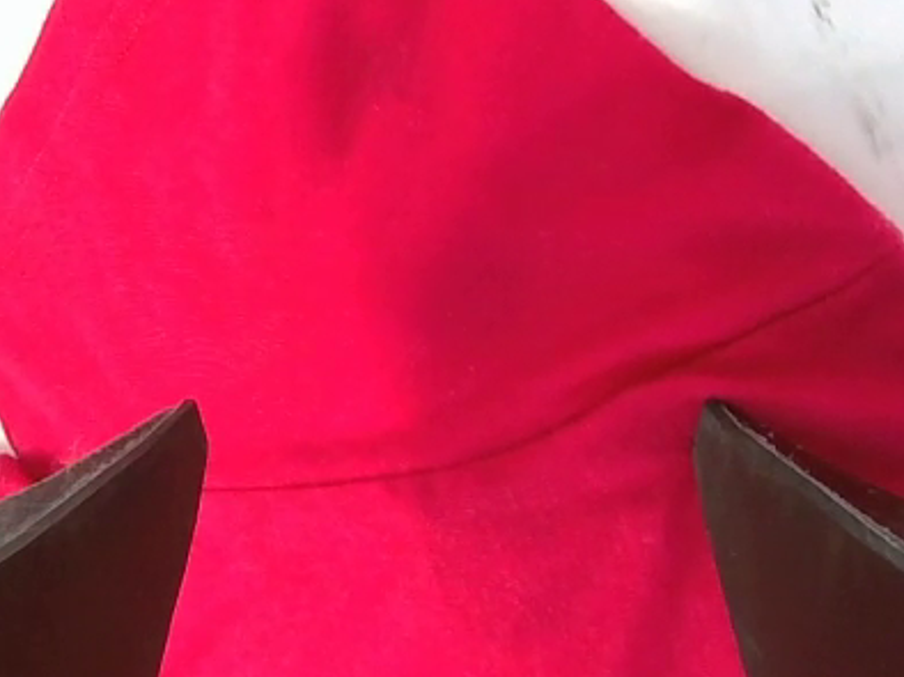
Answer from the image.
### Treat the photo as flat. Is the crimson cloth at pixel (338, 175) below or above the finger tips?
Above

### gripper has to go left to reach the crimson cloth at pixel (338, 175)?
Yep

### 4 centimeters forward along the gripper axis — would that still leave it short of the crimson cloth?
Yep

